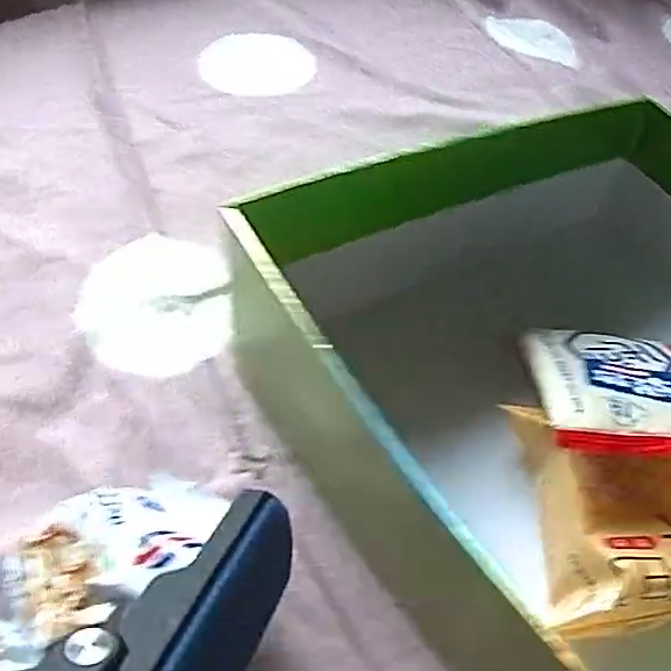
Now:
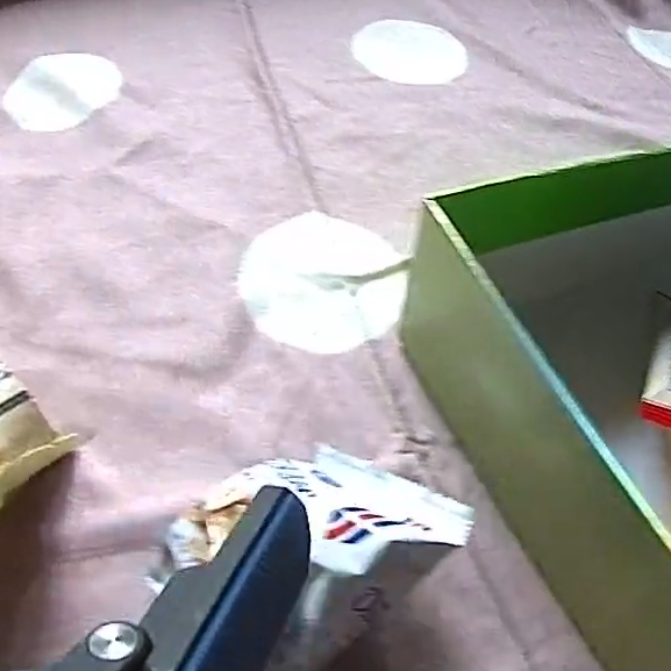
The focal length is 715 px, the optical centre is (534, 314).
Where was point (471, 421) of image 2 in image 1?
[302, 435]
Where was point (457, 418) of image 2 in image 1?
[290, 432]
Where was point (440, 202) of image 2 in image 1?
[242, 208]
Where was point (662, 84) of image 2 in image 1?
[522, 72]
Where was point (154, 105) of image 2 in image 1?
[5, 143]
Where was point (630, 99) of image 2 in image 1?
[486, 89]
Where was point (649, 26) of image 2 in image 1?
[510, 15]
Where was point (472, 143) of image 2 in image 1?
[316, 149]
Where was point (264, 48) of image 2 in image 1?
[112, 75]
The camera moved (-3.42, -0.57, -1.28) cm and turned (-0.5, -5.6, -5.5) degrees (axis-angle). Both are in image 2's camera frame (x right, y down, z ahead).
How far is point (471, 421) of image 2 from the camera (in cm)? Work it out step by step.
Match in image 1: (302, 435)
Lens distortion: too large to triangulate
Depth by eye: about 23.0 cm
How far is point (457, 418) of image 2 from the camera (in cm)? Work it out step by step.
Match in image 1: (290, 432)
Lens distortion: too large to triangulate
Depth by eye: about 23.8 cm
